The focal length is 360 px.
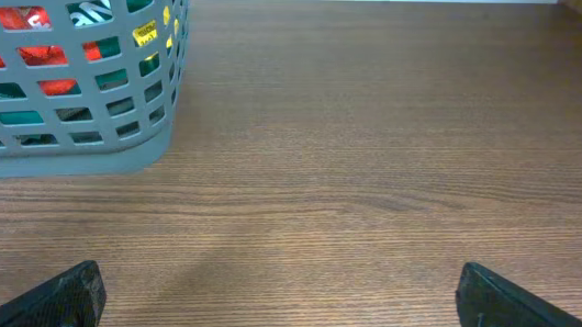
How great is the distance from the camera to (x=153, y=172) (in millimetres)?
299

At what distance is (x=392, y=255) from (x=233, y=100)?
22.1 cm

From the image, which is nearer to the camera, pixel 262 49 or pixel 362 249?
pixel 362 249

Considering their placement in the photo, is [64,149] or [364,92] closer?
[64,149]

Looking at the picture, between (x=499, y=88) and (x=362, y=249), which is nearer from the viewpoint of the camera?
(x=362, y=249)

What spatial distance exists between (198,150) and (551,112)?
376mm

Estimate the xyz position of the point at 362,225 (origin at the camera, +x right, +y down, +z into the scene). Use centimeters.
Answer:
(5.4, 4.7, 27.5)

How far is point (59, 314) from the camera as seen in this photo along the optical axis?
3.01 inches

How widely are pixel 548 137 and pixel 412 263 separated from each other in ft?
0.732

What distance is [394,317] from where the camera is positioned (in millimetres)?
228

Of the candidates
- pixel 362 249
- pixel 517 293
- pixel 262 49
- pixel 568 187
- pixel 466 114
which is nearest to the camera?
pixel 517 293

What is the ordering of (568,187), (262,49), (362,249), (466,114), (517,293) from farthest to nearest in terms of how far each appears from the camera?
(262,49) → (466,114) → (568,187) → (362,249) → (517,293)

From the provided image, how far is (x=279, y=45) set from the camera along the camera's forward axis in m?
0.462

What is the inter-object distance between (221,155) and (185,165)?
0.033 metres

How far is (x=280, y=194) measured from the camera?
291 millimetres

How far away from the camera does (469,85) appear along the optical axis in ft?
1.375

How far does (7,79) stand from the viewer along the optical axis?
211 mm

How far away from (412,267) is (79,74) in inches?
10.01

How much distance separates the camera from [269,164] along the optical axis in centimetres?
31.4

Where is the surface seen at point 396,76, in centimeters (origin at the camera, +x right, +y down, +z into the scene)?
(12.6, -10.5, 42.4)

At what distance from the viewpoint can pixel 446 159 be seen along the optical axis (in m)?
0.330

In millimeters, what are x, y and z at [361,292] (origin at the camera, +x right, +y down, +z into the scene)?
(46, 84, 238)

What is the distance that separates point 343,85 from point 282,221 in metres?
0.199
